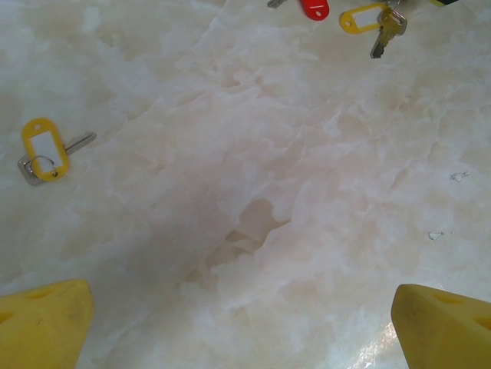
How far is the yellow tag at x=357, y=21 from the fingertips along the camera's axes (x right, y down, z forward)? Express x, y, z in inches as the signed offset from the fingertips to it. -> (3.9, -6.9, 6.4)
Work out the vector from the gripper's fingertips to the key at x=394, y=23, giving x, y, z in inches along the camera axes x right, y down, z forward. -> (5.3, -6.9, 6.5)
